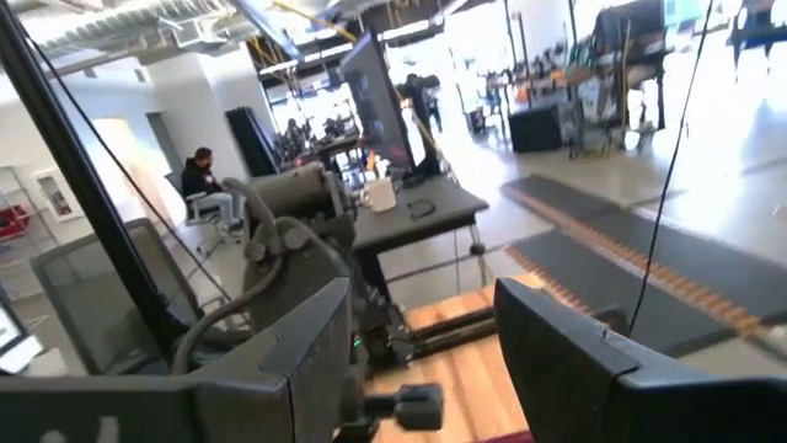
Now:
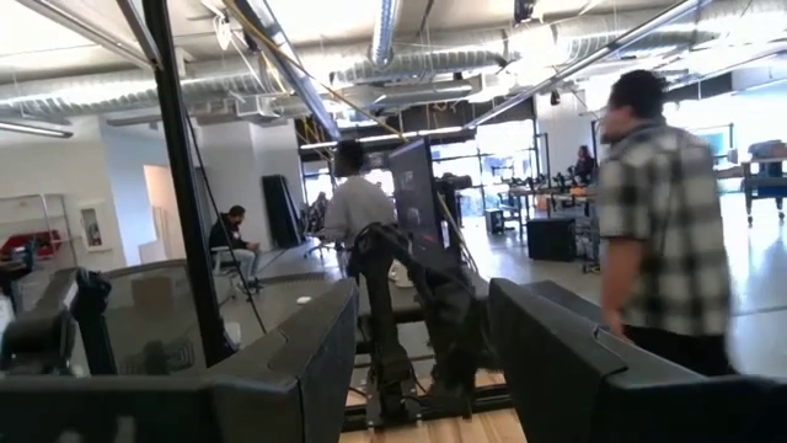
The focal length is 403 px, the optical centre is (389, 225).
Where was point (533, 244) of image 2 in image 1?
[516, 138]
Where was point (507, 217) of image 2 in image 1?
[487, 114]
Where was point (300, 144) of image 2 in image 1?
[258, 69]
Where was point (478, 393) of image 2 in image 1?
[471, 319]
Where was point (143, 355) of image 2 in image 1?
[125, 322]
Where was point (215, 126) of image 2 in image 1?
[161, 63]
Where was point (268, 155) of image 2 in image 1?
[227, 87]
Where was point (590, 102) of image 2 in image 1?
out of view
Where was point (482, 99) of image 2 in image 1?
out of view
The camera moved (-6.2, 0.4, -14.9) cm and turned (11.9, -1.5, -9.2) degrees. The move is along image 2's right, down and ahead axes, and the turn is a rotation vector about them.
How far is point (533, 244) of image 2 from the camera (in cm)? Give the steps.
Same point in image 1: (516, 138)
Lens distortion: small
Corrected for the turn = (516, 138) rotated by (-11.9, 1.5, 9.2) degrees = (531, 244)
Shift in x = 531 - 533 = -2 px, too small to triangulate
Depth by eye: about 570.8 cm
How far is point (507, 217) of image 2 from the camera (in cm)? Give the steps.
Same point in image 1: (487, 114)
Lens distortion: small
Corrected for the turn = (487, 114) rotated by (-11.9, 1.5, 9.2) degrees = (505, 217)
Shift in x = 505 - 507 = -2 px, too small to triangulate
Depth by eye: about 602.6 cm
